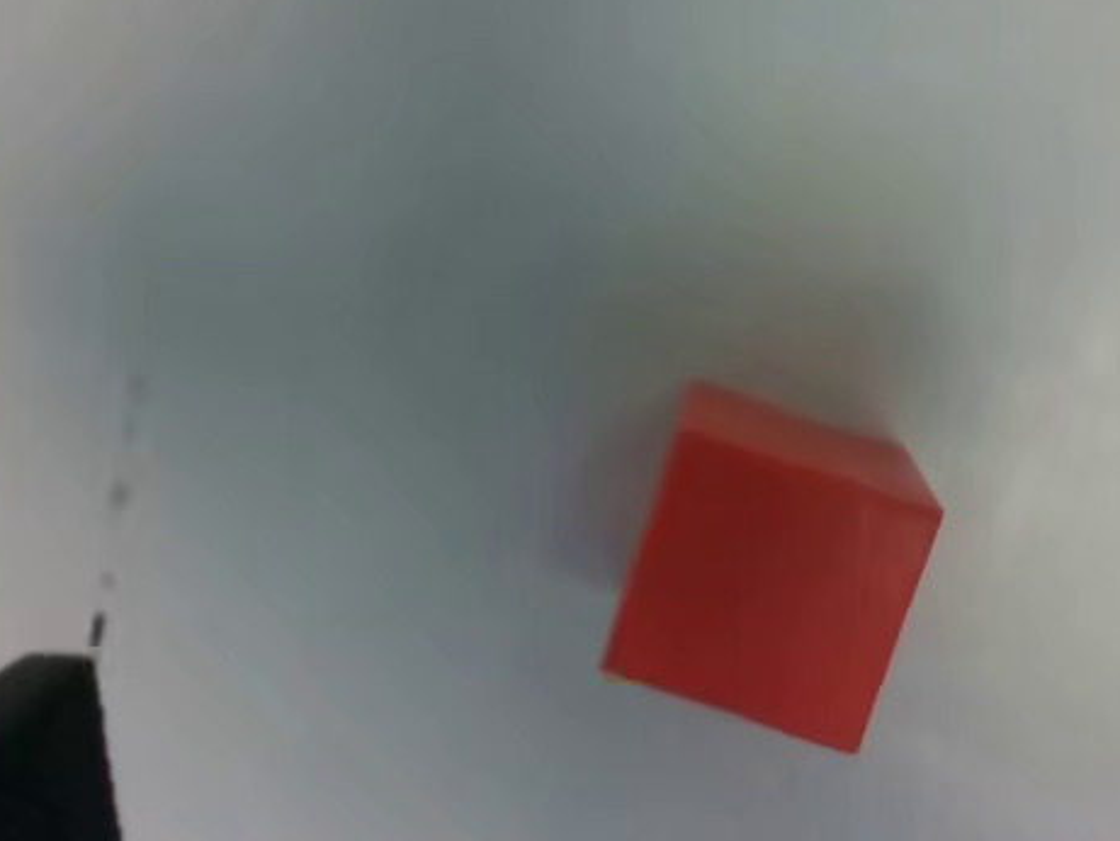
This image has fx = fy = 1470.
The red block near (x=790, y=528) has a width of 4.0 cm.
